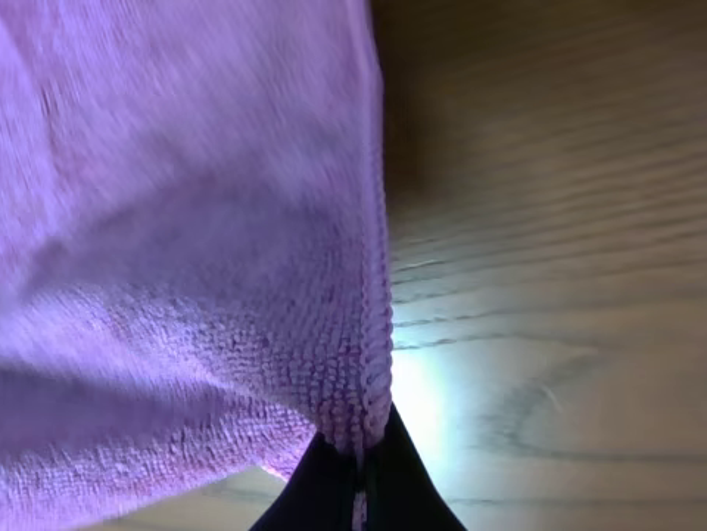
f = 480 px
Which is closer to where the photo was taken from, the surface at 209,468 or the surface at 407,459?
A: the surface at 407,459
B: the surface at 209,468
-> A
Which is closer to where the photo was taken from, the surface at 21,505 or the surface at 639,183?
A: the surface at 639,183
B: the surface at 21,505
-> A
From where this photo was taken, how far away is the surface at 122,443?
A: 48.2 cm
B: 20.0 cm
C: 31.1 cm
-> B
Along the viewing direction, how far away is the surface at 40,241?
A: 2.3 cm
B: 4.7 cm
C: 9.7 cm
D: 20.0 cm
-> D
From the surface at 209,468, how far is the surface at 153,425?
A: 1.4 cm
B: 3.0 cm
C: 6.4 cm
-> B
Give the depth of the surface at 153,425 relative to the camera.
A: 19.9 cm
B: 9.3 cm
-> A
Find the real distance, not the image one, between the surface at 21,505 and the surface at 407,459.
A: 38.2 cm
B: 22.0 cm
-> B
